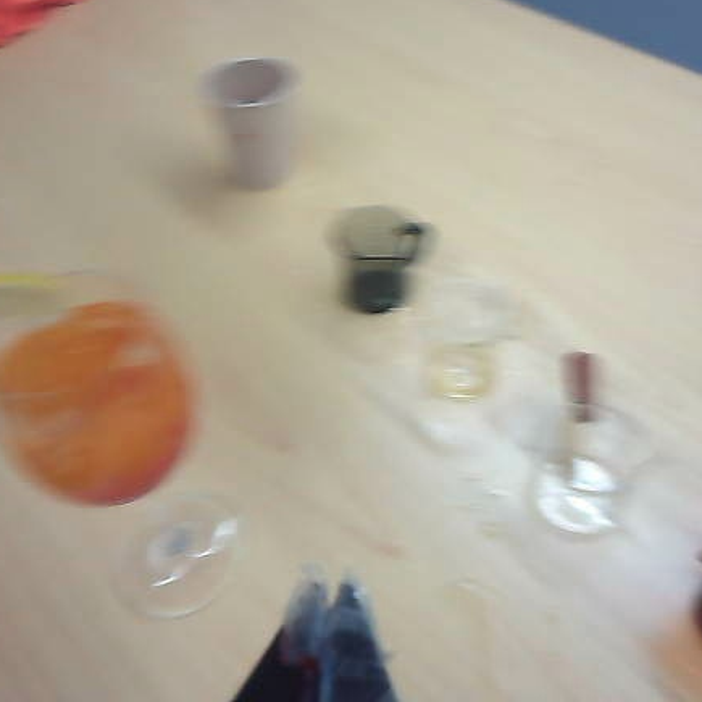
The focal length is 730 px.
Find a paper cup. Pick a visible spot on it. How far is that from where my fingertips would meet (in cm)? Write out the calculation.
Where the fingertips would meet: pixel (332, 598), depth ~ 9.6 cm
Paper cup: pixel (250, 89), depth ~ 64.0 cm
Ahead = object depth - fingertip depth = 64.0 - 9.6 = 54.4 cm
Right of the fingertips ~ -12.2 cm
Down from the fingertips ~ -23.1 cm
Straight-line distance = sqrt(ahead**2 + right**2 + down**2) = sqrt(54.4**2 + (-12.2)**2 + (-23.1)**2) = 60.3 cm
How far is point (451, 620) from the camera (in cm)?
40.2
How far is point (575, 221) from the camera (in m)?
0.617
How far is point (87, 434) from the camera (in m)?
0.287
